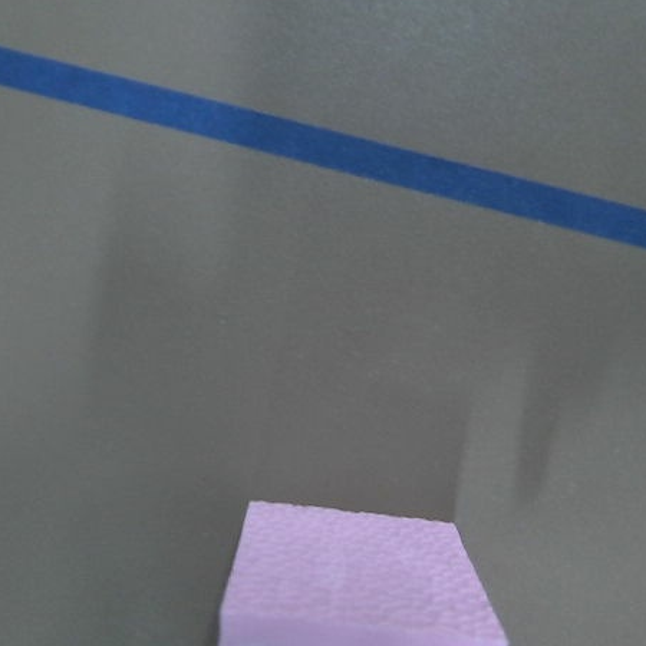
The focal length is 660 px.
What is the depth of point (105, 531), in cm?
20.0
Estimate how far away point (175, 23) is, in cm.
17.8
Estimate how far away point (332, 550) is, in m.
0.164
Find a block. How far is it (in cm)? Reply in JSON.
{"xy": [339, 596], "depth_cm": 14.1}
